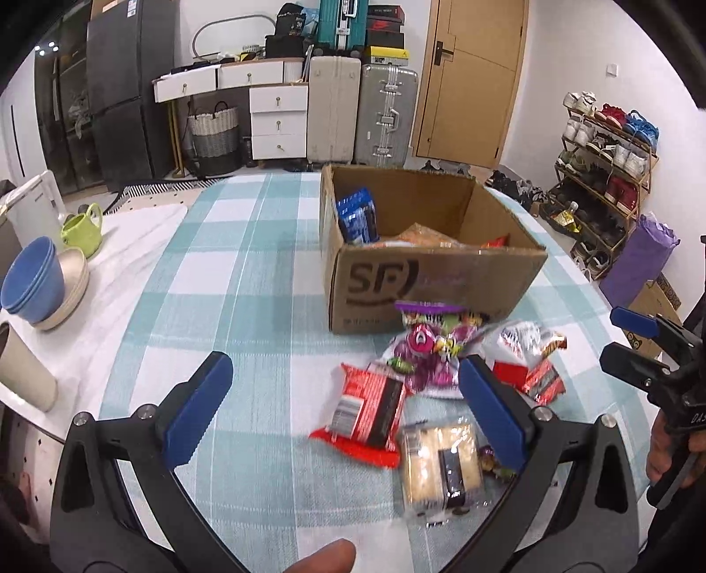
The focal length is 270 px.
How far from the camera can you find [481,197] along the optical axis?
1.005 ft

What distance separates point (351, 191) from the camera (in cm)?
31.6

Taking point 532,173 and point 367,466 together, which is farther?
point 532,173

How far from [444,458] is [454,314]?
0.389 feet

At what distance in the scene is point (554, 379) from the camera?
0.629ft

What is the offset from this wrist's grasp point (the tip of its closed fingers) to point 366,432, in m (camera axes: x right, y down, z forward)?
(0.015, 0.073, 0.033)

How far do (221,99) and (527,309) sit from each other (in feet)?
7.263

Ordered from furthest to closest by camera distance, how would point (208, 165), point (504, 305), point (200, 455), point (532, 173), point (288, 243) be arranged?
1. point (532, 173)
2. point (208, 165)
3. point (288, 243)
4. point (504, 305)
5. point (200, 455)

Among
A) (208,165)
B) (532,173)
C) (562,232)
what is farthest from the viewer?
(532,173)

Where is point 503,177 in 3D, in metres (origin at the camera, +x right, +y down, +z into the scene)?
(1.251, -0.770, 1.782)

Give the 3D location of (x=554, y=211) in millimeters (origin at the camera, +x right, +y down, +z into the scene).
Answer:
(1043, -316, 1024)

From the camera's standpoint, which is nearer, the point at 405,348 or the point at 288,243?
the point at 405,348

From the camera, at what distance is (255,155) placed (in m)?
1.565

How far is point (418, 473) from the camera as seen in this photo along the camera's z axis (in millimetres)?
146

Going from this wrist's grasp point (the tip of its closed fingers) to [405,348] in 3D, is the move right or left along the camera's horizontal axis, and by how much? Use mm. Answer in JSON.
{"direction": "right", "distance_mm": 50}

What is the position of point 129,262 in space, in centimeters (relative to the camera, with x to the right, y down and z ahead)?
(-43.5, -2.6, 42.3)

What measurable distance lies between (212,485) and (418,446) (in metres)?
0.153

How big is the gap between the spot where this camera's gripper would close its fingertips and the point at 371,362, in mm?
98

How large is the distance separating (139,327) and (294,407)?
7.36 inches

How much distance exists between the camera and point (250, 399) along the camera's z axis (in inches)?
7.67

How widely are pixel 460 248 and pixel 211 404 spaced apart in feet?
0.631

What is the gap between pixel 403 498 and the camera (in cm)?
13.8

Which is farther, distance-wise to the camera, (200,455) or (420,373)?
(420,373)

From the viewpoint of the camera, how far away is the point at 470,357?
0.335ft

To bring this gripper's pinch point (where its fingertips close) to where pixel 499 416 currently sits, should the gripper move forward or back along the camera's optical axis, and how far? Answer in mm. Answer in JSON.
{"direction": "back", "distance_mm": 62}

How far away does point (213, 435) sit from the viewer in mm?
165

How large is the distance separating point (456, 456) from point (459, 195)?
303mm
